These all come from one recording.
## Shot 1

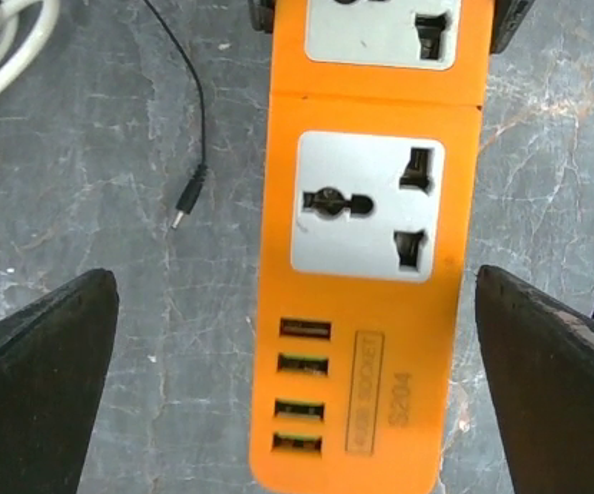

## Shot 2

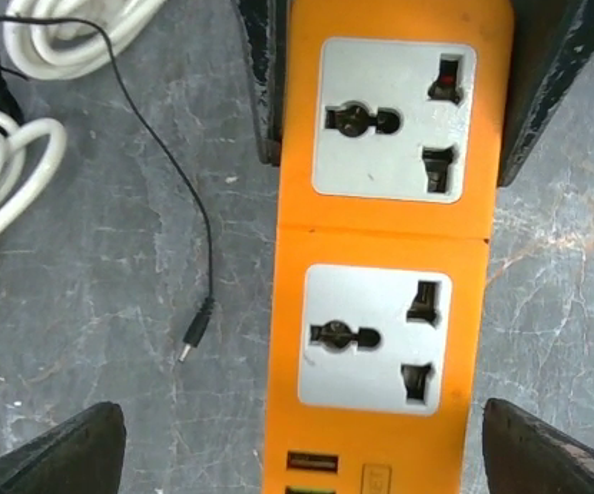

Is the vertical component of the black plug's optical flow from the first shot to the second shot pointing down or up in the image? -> down
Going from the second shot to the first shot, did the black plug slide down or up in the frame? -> up
